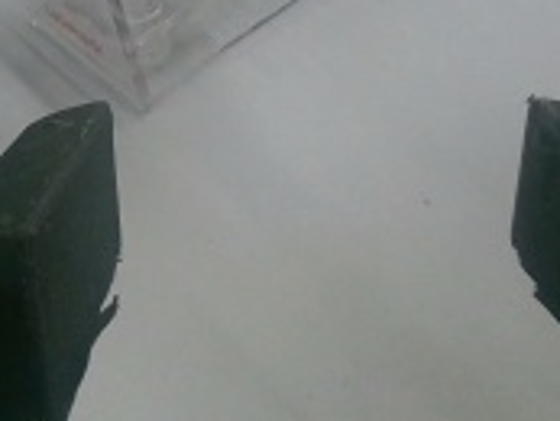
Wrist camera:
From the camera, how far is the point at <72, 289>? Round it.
around 8 centimeters
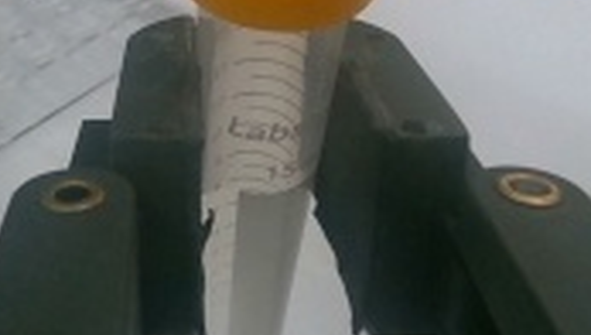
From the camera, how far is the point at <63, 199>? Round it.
around 7 centimeters
